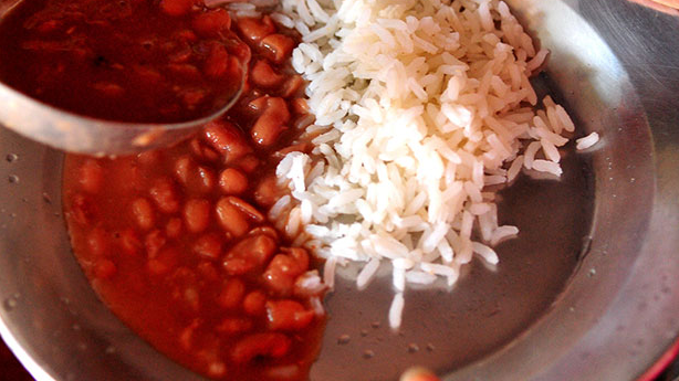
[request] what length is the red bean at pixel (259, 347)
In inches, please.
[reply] ~0.6 inches
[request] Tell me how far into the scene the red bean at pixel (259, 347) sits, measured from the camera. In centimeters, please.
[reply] ~23.4 centimeters
